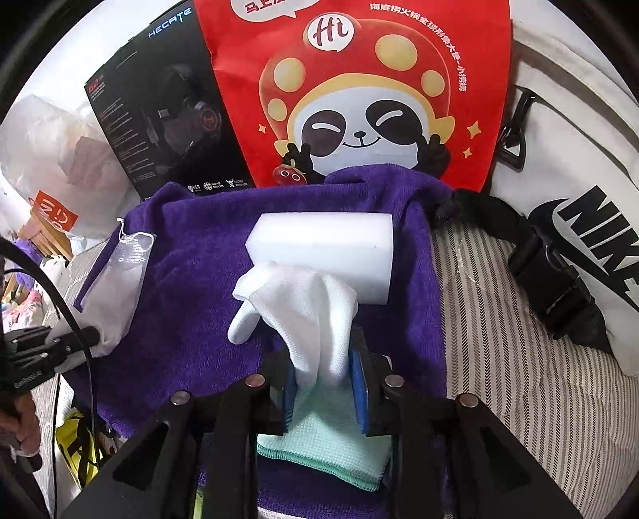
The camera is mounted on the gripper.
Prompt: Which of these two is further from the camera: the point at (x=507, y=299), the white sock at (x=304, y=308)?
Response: The point at (x=507, y=299) is the more distant one.

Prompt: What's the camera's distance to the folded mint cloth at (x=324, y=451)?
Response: It's 3.7 inches away.

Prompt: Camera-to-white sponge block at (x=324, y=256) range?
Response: It's 5.0 inches away.

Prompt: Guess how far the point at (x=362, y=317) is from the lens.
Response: Roughly 5.8 inches from the viewpoint.

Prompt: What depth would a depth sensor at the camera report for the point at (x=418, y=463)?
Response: Somewhere near 1.6 inches.

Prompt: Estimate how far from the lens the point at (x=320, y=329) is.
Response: Around 3.8 inches.

